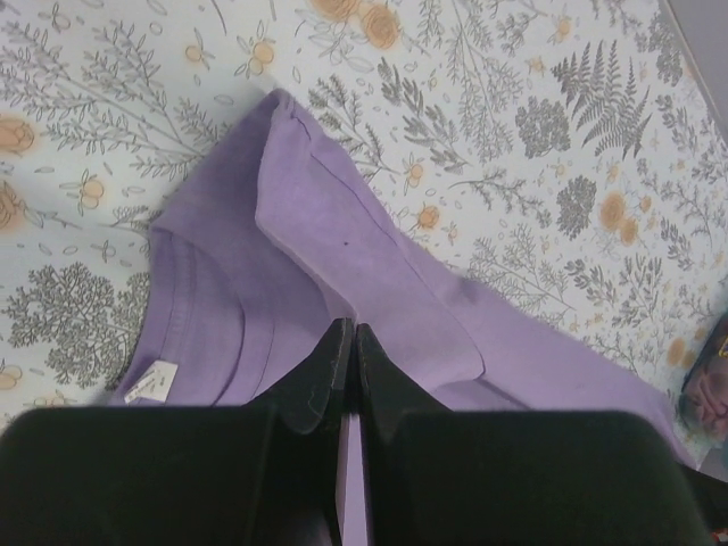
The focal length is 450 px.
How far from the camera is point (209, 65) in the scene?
26.5 centimetres

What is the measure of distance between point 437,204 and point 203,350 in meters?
0.210

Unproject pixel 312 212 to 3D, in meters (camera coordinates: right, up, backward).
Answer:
(-0.028, 0.042, -0.290)

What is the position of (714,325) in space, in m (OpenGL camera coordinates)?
(0.511, -0.069, -0.625)

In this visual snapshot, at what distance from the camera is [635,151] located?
0.463m

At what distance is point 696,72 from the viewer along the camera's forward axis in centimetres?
48.3

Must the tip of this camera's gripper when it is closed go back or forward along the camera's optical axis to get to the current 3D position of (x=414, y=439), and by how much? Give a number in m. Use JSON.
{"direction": "back", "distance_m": 0.116}

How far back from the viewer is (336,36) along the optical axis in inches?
11.62

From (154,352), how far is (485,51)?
0.331 metres

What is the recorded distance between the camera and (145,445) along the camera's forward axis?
32mm

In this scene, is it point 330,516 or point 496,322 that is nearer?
point 330,516

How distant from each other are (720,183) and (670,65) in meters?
0.189

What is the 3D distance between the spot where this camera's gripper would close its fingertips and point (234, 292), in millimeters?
172

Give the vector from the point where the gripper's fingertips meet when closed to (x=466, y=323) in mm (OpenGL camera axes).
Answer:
(97, -22, -231)

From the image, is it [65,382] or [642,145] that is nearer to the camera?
[65,382]

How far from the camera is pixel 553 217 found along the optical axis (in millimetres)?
427

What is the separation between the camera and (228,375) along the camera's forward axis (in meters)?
0.309

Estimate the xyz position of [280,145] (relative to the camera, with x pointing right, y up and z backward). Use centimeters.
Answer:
(-4.5, 8.0, -27.0)

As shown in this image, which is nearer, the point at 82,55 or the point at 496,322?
the point at 82,55

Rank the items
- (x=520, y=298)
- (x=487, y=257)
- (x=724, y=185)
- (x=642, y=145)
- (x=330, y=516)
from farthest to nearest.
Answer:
(x=724, y=185), (x=642, y=145), (x=520, y=298), (x=487, y=257), (x=330, y=516)

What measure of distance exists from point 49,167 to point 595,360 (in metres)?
0.534

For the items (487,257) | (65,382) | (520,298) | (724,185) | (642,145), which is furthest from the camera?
(724,185)

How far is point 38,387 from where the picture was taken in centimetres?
26.0

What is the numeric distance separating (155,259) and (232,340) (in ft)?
0.245

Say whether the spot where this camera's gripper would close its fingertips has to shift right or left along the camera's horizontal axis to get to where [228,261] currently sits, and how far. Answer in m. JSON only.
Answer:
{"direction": "left", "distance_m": 0.082}

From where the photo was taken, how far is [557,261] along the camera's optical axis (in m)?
0.443
